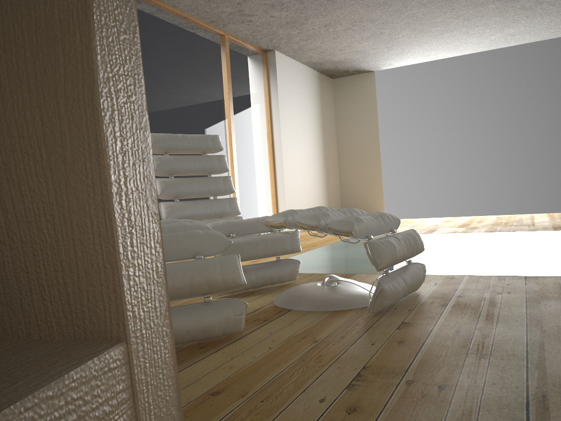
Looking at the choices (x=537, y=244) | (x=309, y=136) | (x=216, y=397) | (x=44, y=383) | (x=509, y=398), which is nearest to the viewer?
(x=44, y=383)

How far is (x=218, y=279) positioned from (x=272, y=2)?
3874mm

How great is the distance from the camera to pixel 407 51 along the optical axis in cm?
695

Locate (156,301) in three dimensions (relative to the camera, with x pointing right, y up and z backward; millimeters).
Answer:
(-69, -58, -269)

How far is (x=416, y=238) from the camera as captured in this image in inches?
88.3

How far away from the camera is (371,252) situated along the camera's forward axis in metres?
1.92

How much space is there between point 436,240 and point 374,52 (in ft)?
11.4

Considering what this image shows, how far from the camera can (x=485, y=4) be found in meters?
5.32

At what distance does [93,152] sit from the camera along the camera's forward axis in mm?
235

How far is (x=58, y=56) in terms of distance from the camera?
237 mm

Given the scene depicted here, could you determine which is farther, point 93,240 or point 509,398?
point 509,398

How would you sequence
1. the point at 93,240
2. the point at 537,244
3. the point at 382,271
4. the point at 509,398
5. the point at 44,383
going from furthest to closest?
the point at 537,244 → the point at 382,271 → the point at 509,398 → the point at 93,240 → the point at 44,383

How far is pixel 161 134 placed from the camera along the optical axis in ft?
10.3

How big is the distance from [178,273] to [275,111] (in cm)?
504

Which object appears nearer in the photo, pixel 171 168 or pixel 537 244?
pixel 171 168

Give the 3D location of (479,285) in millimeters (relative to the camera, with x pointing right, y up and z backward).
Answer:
(980, -440, -2391)

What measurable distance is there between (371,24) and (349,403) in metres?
5.30

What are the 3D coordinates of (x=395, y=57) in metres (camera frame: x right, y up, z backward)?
(1.72, 2.06, -7.23)

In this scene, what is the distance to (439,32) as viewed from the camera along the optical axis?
244 inches

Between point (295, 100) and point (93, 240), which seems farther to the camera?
point (295, 100)

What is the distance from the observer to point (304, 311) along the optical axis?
2101 mm

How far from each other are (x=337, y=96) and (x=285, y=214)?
253 inches

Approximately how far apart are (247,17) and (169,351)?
5342mm
